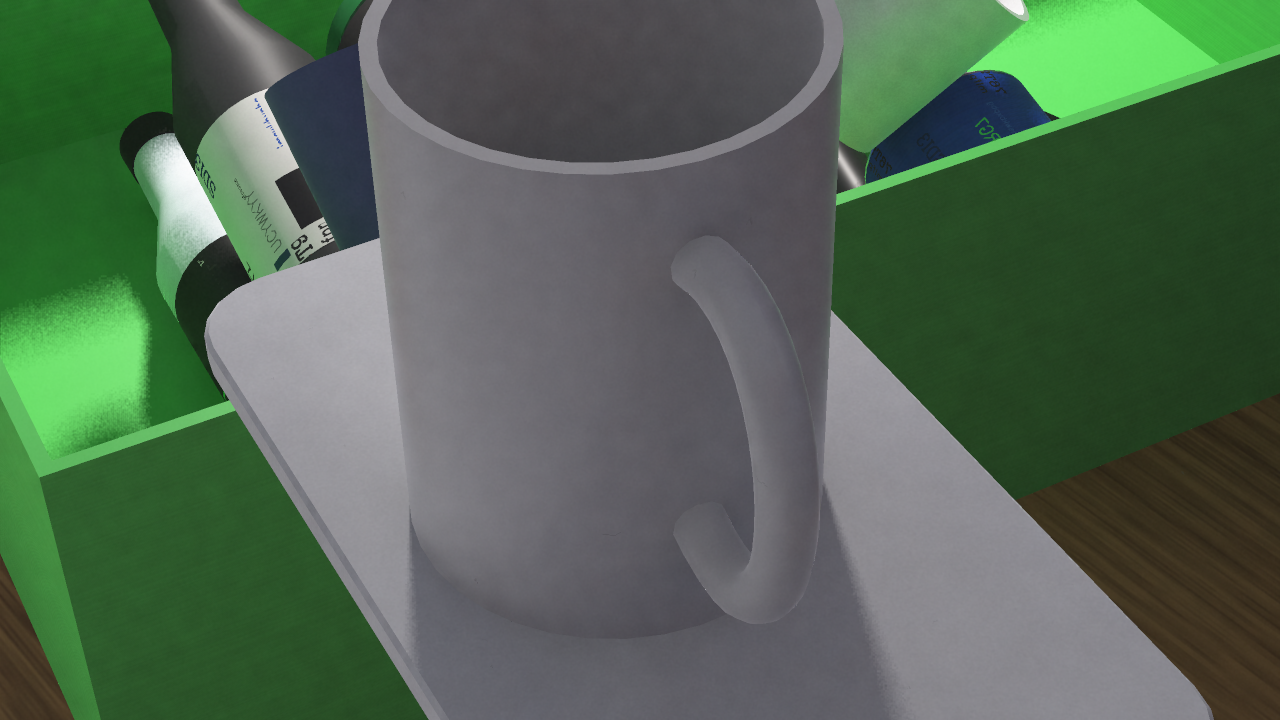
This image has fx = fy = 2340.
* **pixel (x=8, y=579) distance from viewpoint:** 86 centimeters
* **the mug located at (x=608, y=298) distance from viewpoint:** 36 centimeters
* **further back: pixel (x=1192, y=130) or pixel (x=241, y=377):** pixel (x=1192, y=130)
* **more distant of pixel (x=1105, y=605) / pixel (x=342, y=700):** pixel (x=342, y=700)
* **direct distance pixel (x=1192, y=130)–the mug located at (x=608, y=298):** 49 centimeters
